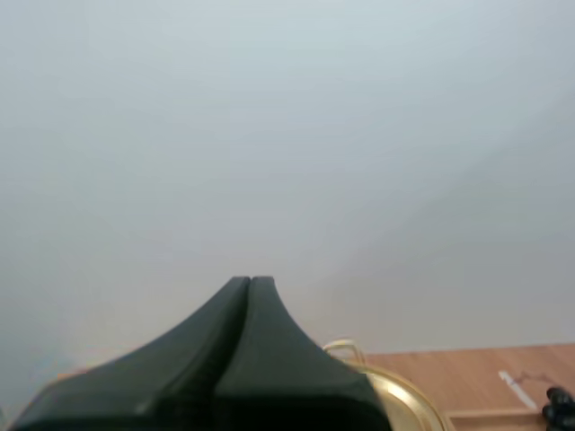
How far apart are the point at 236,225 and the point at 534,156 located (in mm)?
425

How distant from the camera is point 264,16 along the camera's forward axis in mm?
428

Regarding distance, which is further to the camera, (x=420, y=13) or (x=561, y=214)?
(x=561, y=214)

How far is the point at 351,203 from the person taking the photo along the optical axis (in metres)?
0.492

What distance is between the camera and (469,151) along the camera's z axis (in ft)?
1.556

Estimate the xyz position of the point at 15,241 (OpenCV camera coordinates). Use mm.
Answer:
(-403, 39, 502)

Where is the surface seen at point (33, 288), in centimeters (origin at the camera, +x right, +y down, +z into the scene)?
(-39.3, 11.2, 52.2)

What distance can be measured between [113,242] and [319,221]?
30.0 centimetres

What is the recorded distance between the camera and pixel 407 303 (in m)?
0.532

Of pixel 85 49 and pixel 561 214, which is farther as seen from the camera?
pixel 561 214

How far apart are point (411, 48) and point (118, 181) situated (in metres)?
0.428

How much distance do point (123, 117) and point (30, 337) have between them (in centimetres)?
38.2

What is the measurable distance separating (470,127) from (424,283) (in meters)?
0.232

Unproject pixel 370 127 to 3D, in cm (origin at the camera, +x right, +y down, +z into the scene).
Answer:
(10.2, -11.7, 46.5)

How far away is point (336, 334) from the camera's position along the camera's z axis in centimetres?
54.4

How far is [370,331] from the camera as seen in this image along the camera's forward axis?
544 millimetres

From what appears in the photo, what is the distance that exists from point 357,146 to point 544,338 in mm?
431

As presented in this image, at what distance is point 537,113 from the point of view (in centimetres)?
46.3

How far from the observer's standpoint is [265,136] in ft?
1.531

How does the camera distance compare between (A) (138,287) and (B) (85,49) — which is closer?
(B) (85,49)

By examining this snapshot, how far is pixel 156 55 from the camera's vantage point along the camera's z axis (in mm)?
438
